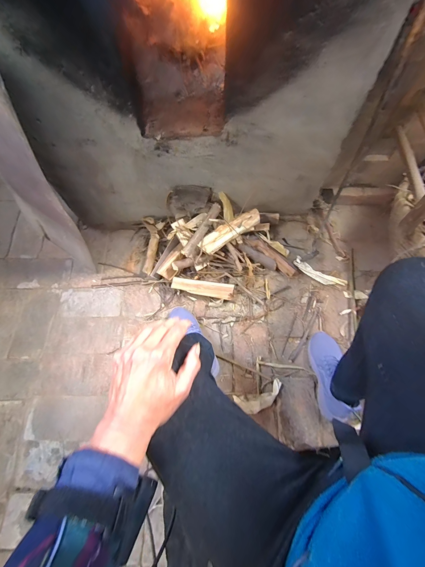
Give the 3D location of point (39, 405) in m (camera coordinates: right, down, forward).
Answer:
(-0.501, 0.353, 0.735)

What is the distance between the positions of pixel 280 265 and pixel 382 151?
46.2 centimetres

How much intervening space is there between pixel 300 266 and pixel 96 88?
731mm

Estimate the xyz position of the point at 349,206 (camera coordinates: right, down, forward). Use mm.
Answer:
(514, -289, 949)

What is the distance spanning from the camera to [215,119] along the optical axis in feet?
2.192

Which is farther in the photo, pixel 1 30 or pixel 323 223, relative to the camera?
pixel 323 223

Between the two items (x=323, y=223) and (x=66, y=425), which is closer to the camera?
(x=66, y=425)

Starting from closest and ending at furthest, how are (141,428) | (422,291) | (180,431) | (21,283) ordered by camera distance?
(141,428), (180,431), (422,291), (21,283)

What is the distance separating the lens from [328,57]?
498 millimetres

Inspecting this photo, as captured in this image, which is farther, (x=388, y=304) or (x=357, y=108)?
(x=357, y=108)

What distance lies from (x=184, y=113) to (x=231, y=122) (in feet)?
0.423

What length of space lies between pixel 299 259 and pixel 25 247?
0.995m

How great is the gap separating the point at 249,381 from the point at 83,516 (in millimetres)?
594

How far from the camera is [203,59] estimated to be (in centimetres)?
70.8

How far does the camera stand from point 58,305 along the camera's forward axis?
85.8 cm

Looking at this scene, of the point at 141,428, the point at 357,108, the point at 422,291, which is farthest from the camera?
the point at 357,108

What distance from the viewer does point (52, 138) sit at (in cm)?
64.4

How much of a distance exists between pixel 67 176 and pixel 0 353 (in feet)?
1.939

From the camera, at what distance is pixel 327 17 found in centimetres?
44.3

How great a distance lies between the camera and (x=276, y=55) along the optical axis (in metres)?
0.489

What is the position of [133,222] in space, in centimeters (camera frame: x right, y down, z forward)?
(-29.1, -22.6, 94.1)

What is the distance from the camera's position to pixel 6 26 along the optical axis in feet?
1.458

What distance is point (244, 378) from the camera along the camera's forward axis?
2.461ft
